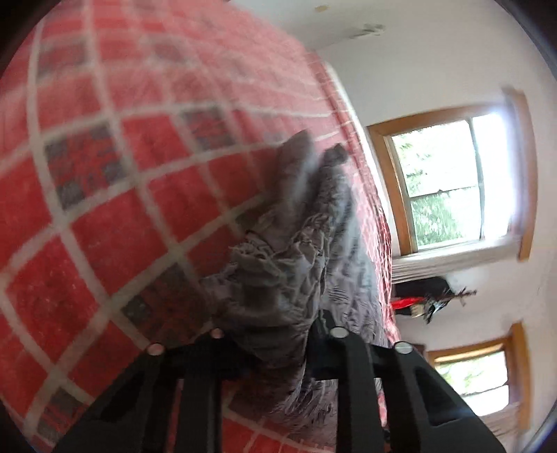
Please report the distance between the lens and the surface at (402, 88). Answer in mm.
About 1299 millimeters.

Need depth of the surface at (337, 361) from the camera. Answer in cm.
About 6.9 centimeters.

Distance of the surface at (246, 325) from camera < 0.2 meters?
Yes.

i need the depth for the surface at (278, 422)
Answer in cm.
About 12.6 centimeters.

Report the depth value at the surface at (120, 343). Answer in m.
About 0.074 meters.

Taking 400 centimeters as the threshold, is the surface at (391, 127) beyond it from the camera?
No.

